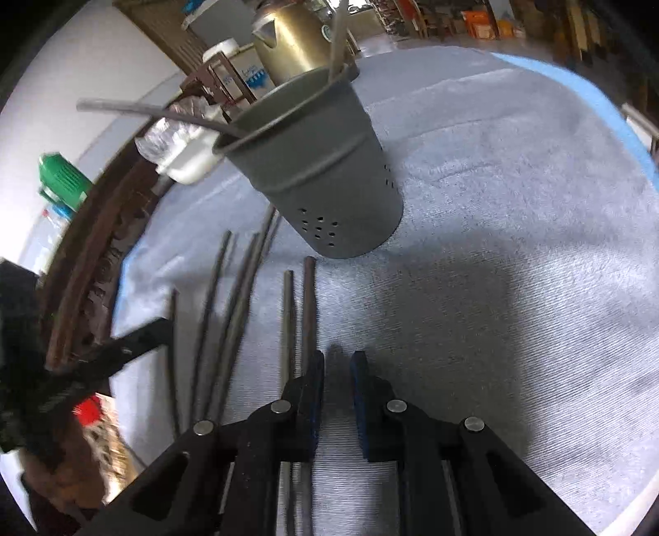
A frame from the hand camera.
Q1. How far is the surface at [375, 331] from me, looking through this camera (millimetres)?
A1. Approximately 131 millimetres.

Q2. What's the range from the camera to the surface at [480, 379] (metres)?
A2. The camera is 0.097 metres from the surface at [480, 379].

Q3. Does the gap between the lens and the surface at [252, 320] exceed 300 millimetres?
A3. No.

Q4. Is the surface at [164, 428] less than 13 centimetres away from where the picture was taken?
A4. No.

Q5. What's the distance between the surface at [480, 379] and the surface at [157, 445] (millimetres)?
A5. Roughly 277 millimetres.

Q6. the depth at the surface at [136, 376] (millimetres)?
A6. That's 236 millimetres.

